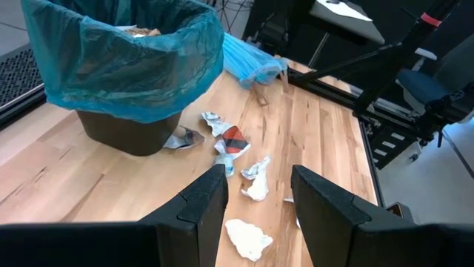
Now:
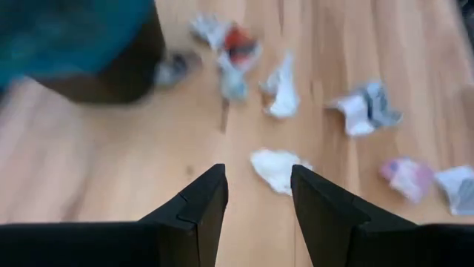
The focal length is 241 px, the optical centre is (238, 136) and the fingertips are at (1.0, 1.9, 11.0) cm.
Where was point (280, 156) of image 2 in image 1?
[250, 226]
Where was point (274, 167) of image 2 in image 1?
[244, 235]
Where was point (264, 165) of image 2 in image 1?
[236, 231]
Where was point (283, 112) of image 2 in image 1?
[256, 195]
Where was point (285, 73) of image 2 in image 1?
[262, 168]
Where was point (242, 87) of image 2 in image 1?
[231, 169]
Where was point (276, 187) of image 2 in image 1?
[242, 251]
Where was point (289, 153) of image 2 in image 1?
[256, 227]
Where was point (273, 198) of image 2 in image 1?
[238, 261]
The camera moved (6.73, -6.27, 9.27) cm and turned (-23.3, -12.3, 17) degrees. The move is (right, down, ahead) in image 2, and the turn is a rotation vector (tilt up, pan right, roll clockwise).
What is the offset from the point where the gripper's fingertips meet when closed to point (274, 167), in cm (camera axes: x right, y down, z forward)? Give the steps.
Match in image 1: (244, 235)
Lens distortion: small
Without the rotation = (244, 235) rotated by (23.3, 12.3, -17) degrees = (308, 121)
Disparity in y = 121 - 167 = -46 px
Pixels from centre = 121 - 136 = -15 px
Depth = (focal length * move down - pixels from centre * move ahead) / disparity = (241 * (-6.27) - (-15) * 9.27) / (-46) = (-1511.07 - (-139.05)) / (-46) = -1372.02 / (-46) = 29.8 cm
Right of the camera = (x - centre x) * depth / focal length = (274 - 238) * 29.8 / 241 = 4.5 cm
Down from the camera = (y - centre y) * depth / focal length = (167 - 136) * 29.8 / 241 = 3.8 cm
From the fingertips = (right, down, depth) - fingertips = (4.5, 3.8, 29.8) - (1.0, 1.9, 11.0) = (3.5, 1.9, 18.8) cm
Between the fingers? no
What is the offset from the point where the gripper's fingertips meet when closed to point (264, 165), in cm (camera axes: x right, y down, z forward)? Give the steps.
Match in image 1: (236, 231)
Lens distortion: small
Without the rotation = (236, 231) rotated by (23.3, 12.3, -17) degrees = (300, 120)
Disparity in y = 120 - 165 = -45 px
Pixels from centre = 120 - 136 = -16 px
Depth = (focal length * move down - pixels from centre * move ahead) / disparity = (241 * (-6.27) - (-16) * 9.27) / (-45) = (-1511.07 - (-148.32)) / (-45) = -1362.75 / (-45) = 30.3 cm
Right of the camera = (x - centre x) * depth / focal length = (264 - 238) * 30.3 / 241 = 3.3 cm
Down from the camera = (y - centre y) * depth / focal length = (165 - 136) * 30.3 / 241 = 3.6 cm
From the fingertips = (right, down, depth) - fingertips = (3.3, 3.6, 30.3) - (1.0, 1.9, 11.0) = (2.3, 1.7, 19.3) cm
Between the fingers? no
